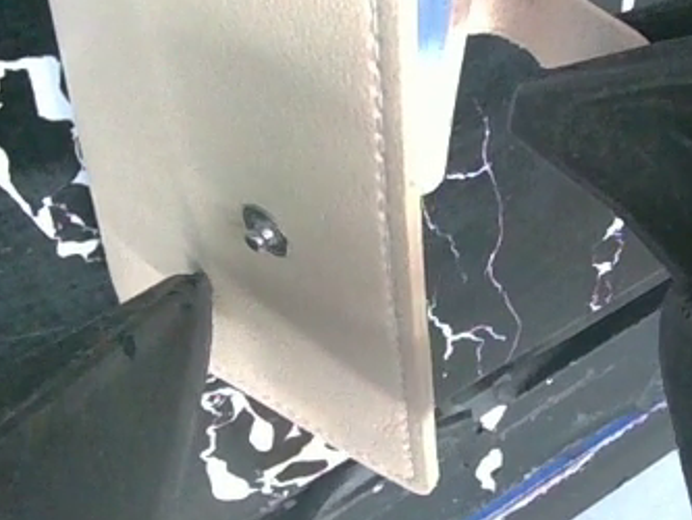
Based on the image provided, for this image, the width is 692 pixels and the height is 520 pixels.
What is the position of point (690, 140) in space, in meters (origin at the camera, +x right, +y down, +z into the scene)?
(0.054, -0.018, 0.134)

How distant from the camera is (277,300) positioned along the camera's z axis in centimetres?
14.1

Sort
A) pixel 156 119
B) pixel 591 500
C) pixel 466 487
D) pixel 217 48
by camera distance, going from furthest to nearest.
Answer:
pixel 591 500 → pixel 466 487 → pixel 156 119 → pixel 217 48

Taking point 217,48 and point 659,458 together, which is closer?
point 217,48

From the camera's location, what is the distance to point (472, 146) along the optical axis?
0.221 metres

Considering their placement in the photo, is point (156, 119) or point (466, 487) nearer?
point (156, 119)

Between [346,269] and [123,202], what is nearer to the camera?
[346,269]

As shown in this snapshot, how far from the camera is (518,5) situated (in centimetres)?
17.8

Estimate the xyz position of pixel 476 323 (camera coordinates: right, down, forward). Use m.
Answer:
(0.040, 0.019, 0.273)

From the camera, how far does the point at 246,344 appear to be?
157mm

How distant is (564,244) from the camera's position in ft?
0.879

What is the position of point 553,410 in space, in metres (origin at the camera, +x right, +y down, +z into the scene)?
(0.080, 0.057, 0.340)

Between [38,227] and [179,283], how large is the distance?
0.051 meters

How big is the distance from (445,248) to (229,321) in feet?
0.325

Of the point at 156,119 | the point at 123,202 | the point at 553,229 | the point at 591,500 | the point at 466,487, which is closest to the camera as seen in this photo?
the point at 156,119

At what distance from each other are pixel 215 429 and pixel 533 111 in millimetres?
134

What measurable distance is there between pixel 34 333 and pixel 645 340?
229 millimetres

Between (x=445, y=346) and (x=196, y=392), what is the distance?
0.137m

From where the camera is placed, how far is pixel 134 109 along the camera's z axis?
0.462 ft

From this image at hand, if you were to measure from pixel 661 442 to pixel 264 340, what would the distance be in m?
0.310

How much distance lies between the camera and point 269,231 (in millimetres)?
132

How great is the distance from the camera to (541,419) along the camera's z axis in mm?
339

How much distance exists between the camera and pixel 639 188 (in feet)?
0.481
